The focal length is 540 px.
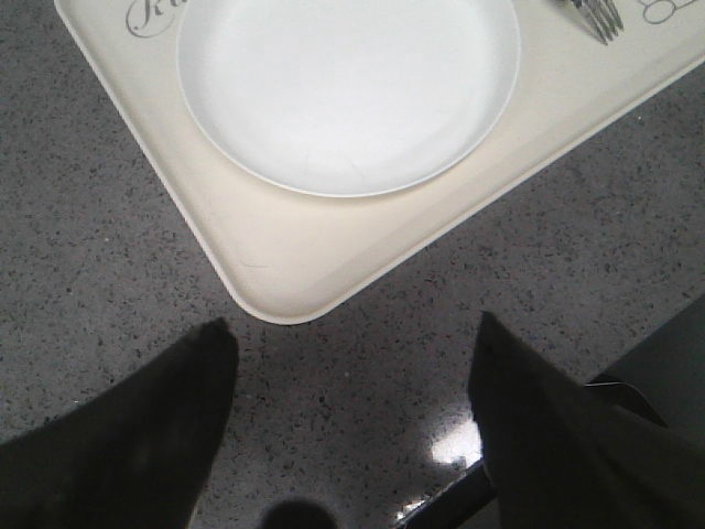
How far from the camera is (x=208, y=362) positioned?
102mm

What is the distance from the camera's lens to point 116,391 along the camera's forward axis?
0.09 metres

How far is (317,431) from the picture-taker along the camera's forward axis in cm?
25.0

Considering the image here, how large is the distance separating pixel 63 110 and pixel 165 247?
10.7 centimetres

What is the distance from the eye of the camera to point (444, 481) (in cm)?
24.1

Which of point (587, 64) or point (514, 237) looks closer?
point (514, 237)

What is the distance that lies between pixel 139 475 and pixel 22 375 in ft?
0.74

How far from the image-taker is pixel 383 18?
324mm

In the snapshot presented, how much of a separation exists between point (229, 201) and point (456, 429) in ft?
0.53

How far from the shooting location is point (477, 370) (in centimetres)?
11.5

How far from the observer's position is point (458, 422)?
0.818ft

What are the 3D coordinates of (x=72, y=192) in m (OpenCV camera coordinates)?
(-0.152, -0.026, 0.294)

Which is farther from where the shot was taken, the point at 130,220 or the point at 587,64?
the point at 587,64

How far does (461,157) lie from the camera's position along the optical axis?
28.2cm

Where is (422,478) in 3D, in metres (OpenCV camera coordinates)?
(0.031, 0.106, 0.242)

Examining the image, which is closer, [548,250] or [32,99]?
[548,250]

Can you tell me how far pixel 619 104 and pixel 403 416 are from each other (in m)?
0.21

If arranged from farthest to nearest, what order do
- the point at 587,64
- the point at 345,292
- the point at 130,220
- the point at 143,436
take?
the point at 587,64
the point at 130,220
the point at 345,292
the point at 143,436

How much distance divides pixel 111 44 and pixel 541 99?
25.2cm

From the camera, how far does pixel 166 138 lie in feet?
0.99

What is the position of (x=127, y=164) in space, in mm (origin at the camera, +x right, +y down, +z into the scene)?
(-124, -41, 299)

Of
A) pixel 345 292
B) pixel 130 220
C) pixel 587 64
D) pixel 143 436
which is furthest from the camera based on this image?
pixel 587 64

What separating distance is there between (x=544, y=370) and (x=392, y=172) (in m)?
0.20
